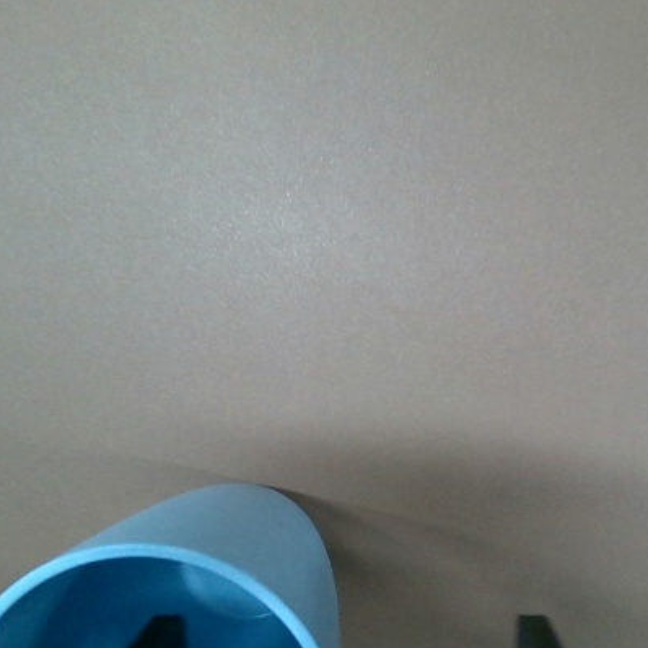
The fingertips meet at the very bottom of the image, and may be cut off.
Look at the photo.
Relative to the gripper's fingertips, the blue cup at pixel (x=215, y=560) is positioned 2.6 centimeters left, 3.1 centimeters up and 3.0 centimeters back.
